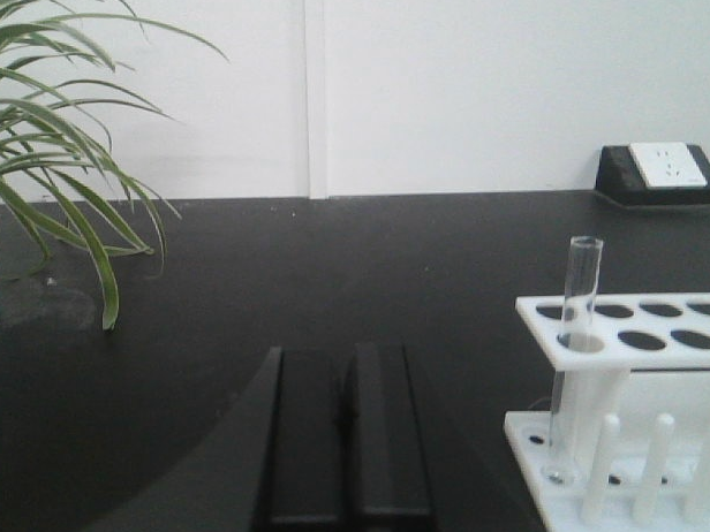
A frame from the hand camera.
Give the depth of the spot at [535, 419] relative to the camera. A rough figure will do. 38 centimeters.
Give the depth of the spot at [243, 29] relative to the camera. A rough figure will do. 75 centimeters.
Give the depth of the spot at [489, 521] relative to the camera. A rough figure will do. 7 centimeters.
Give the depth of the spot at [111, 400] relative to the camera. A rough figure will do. 41 centimeters.
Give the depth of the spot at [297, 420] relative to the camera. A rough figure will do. 9 centimeters.
